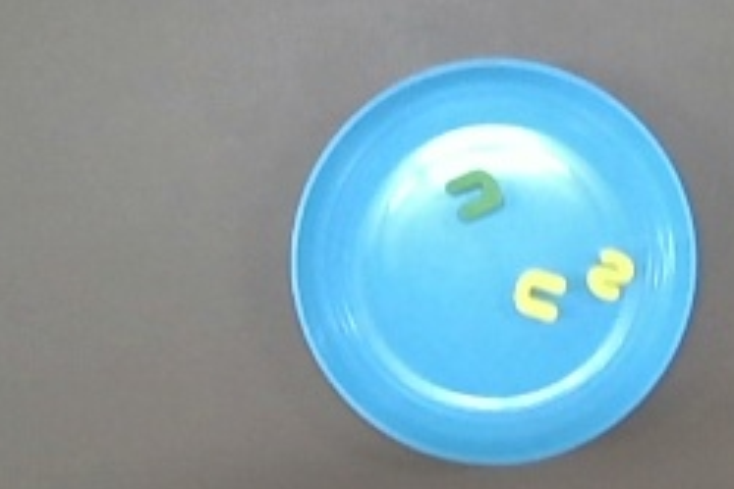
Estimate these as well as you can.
- Please tell me the depth of the blue plate located at 493,225 as seen from the camera. (in cm) Format: JSON
- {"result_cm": 57.1}
- Quick check: width of the blue plate located at 493,225 (cm)? Format: JSON
- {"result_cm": 19.5}
